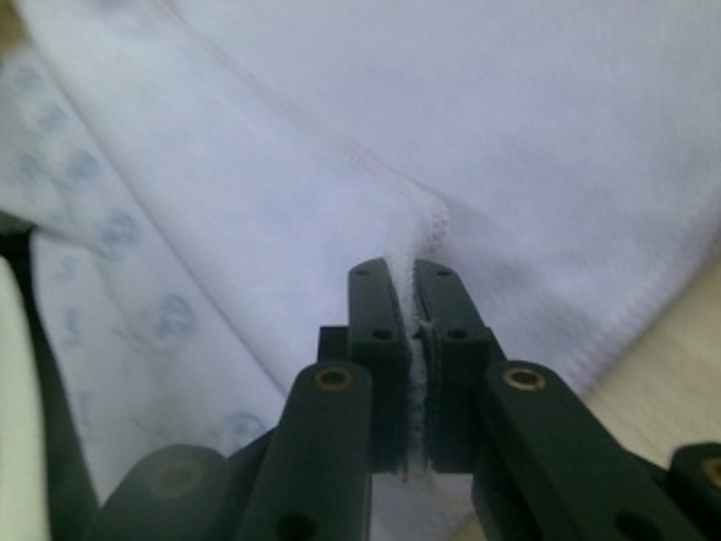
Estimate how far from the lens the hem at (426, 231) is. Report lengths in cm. 13.8 cm
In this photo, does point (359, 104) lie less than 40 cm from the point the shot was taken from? Yes
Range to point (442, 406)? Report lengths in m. 0.081 m
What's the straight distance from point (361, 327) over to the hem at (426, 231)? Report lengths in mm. 62 mm
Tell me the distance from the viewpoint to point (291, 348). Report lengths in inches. 5.6 in
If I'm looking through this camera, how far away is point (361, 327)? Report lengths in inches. 3.3 in
